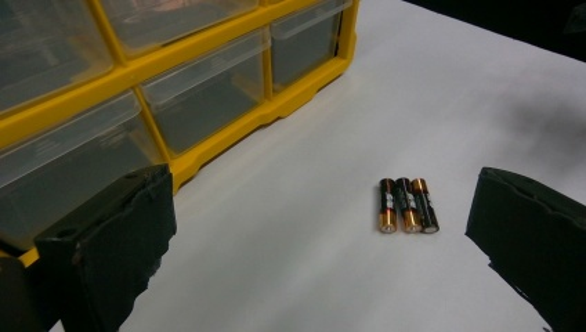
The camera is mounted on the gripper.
straight-line distance the surface at x=162, y=228 to the batteries @ x=407, y=205	21.5 centimeters.
straight-line distance the surface at x=307, y=257 to the surface at x=462, y=100	28.1 centimeters.
straight-line distance the surface at x=274, y=122 to the surface at x=487, y=216	26.5 centimeters.
straight-line distance the surface at x=44, y=165 to the surface at x=431, y=257	27.8 centimeters.
closer: the surface at x=462, y=100 or the surface at x=307, y=257	The surface at x=307, y=257.
depth at the batteries @ x=407, y=205	25.0 centimeters.
